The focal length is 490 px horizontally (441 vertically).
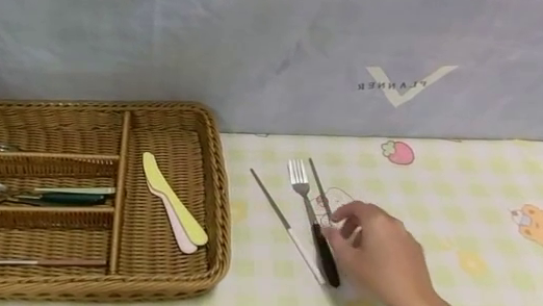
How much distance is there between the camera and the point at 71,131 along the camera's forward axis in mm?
685

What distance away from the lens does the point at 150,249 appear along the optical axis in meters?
0.60

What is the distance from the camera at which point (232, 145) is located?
29.17 inches

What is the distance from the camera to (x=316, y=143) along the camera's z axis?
0.76m

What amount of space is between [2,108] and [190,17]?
347 mm

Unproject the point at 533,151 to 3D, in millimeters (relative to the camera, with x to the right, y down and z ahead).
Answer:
(368, -7, 808)

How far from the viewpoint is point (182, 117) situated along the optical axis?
708mm

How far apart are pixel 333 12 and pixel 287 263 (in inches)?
12.90

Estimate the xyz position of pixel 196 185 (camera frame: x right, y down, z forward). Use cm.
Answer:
(-10.1, 4.9, 66.7)

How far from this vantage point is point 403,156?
77.0 centimetres

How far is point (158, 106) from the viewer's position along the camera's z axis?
0.69 m

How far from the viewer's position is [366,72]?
0.65 m

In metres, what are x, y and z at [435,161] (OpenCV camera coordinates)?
(0.227, 0.010, 0.772)

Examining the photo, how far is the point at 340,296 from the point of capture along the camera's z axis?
2.011 ft

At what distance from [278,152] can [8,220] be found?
384mm
